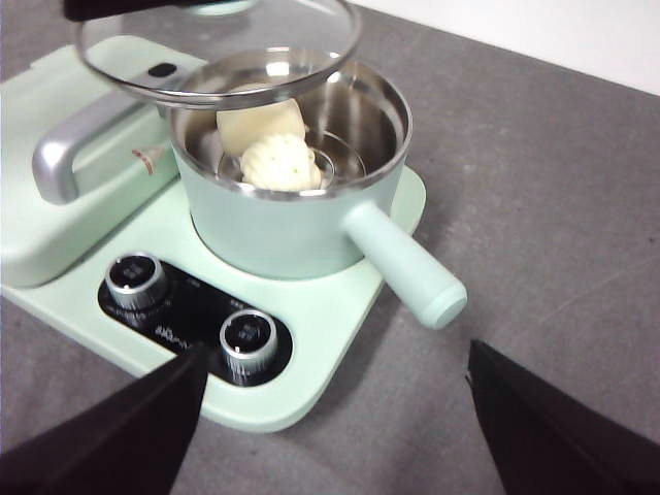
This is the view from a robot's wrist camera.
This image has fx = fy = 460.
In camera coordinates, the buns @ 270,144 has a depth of 309 mm.
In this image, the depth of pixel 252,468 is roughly 293 mm.
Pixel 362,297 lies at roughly 315 mm from the camera.
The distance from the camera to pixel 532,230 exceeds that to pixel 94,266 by 133 mm.
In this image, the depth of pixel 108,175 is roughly 318 mm.
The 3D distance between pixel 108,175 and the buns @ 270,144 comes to 113 mm.
